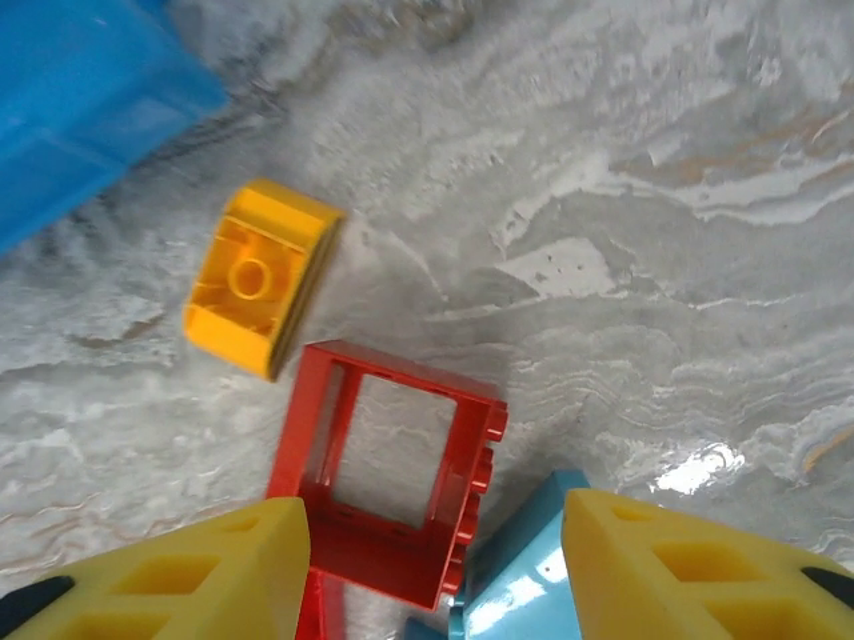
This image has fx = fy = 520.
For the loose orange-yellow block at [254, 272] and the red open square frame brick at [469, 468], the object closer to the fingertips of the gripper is the red open square frame brick.
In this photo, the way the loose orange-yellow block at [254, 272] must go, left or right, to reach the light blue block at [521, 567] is right.
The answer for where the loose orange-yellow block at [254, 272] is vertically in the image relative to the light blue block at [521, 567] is up.
